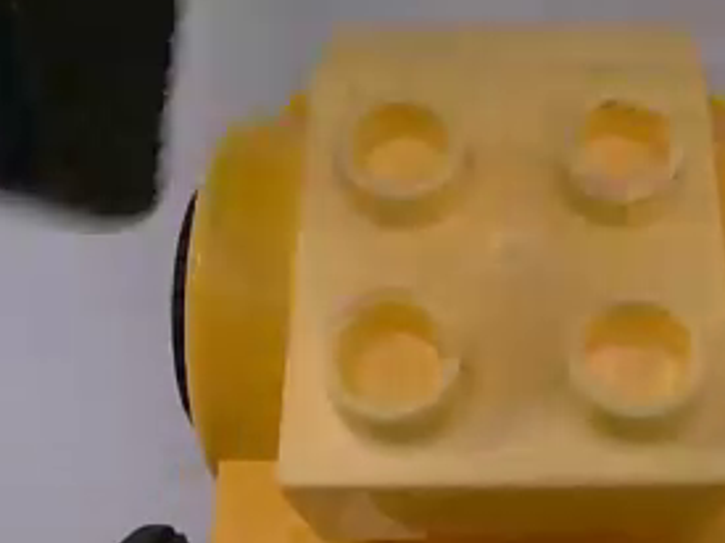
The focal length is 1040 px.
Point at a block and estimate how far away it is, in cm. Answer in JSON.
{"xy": [515, 367], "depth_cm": 7.3}
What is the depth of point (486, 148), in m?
0.08
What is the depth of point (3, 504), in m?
0.11
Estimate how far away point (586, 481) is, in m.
0.07
